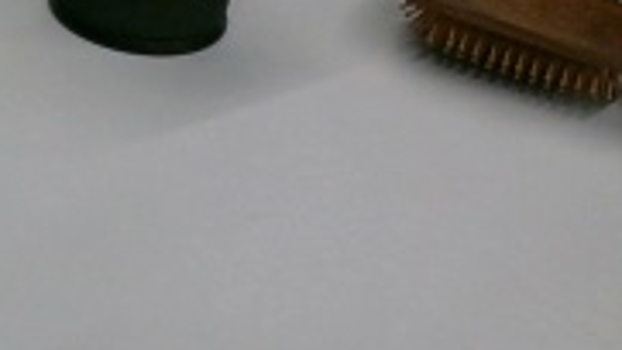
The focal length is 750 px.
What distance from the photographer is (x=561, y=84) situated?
380 mm

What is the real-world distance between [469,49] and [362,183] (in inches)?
5.00

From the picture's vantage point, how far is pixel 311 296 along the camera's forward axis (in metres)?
0.238

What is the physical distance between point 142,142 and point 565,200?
17.8cm

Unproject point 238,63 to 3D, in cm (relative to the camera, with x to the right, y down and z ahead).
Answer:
(-3.3, -5.1, 34.0)

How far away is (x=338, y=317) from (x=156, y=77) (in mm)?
139

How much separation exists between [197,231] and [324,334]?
5.5 centimetres

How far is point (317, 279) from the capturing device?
245 mm

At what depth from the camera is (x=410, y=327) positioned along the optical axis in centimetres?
23.9

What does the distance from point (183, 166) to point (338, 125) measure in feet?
0.257

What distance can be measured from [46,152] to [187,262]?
6.8 centimetres

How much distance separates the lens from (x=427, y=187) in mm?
302

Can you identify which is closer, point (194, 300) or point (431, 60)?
point (194, 300)

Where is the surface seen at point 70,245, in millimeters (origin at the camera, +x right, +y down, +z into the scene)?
(-75, 22, 228)

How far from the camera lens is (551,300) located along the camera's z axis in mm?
268

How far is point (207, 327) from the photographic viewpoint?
0.712 feet

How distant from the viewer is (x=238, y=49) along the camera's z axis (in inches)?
13.83

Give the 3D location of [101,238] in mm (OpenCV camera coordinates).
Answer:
(-67, 20, 234)

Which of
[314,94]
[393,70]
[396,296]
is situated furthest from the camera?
[393,70]

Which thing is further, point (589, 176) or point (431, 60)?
point (431, 60)

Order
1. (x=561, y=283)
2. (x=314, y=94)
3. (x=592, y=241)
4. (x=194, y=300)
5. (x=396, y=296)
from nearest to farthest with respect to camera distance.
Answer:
(x=194, y=300)
(x=396, y=296)
(x=561, y=283)
(x=592, y=241)
(x=314, y=94)

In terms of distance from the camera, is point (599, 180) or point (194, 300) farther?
point (599, 180)

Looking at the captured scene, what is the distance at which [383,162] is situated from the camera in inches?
12.10
